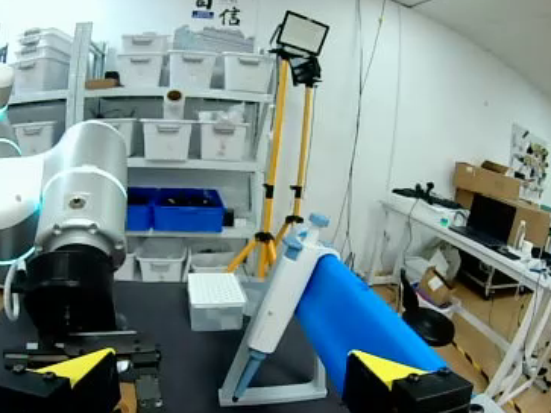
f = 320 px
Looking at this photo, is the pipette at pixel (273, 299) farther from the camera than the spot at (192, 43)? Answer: No
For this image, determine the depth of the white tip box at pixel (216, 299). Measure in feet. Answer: 2 feet
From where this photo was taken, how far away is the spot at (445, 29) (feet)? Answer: 9 feet
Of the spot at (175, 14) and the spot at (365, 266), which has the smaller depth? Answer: The spot at (175, 14)
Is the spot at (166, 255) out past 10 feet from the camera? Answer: No
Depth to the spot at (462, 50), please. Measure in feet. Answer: 9 feet
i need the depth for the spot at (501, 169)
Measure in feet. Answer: 10 feet
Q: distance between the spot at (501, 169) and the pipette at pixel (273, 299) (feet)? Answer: 13 feet
